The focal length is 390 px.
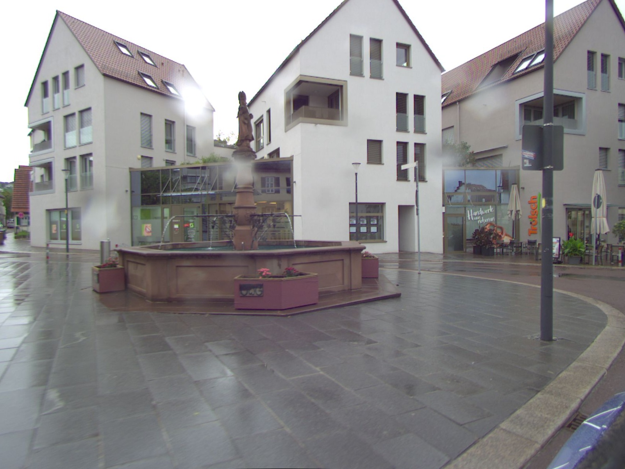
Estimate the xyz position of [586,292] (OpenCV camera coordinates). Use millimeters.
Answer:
(6220, 1272, 9349)

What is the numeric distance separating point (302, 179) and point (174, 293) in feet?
48.6

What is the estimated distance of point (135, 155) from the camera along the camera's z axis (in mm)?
25657

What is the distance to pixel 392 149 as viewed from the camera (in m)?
23.7

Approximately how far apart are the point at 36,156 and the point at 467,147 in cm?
3150

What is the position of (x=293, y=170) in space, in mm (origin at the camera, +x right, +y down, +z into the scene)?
(-1140, -3546, 22406)

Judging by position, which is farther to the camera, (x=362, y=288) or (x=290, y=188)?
(x=290, y=188)

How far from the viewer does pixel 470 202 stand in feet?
84.1

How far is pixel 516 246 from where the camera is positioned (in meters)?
24.0

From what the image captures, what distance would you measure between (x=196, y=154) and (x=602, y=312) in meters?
28.4

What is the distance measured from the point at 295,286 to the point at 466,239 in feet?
71.0

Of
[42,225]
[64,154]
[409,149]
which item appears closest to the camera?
[409,149]

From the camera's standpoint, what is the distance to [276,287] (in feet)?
21.5

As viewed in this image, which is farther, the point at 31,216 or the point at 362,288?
the point at 31,216

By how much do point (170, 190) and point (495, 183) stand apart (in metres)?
21.0

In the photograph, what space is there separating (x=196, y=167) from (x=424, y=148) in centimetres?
1445

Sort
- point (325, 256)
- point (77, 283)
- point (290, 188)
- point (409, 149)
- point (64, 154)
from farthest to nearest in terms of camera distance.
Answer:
point (64, 154)
point (409, 149)
point (290, 188)
point (77, 283)
point (325, 256)

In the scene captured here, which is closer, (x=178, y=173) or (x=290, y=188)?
(x=290, y=188)

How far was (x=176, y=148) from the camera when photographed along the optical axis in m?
28.8

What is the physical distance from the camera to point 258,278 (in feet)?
21.5

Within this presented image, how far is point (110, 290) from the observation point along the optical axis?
841cm

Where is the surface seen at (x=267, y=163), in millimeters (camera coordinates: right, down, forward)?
(-2670, -4044, 22739)

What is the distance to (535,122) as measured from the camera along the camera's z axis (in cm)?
548
